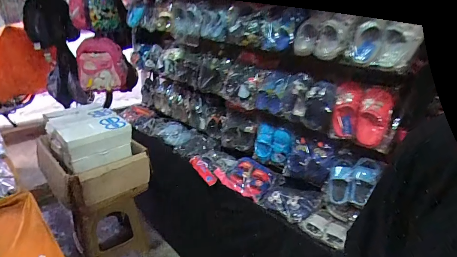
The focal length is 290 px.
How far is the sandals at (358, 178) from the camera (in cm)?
103.3
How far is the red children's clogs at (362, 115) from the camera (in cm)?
91.1
